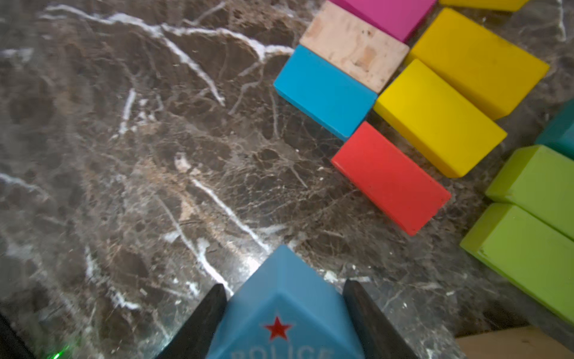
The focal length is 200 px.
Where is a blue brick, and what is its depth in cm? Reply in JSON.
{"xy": [333, 99], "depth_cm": 12.4}
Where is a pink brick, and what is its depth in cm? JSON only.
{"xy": [393, 15], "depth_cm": 11.8}
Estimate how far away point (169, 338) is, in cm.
16.2
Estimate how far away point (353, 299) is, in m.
0.08
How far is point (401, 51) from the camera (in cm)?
11.7
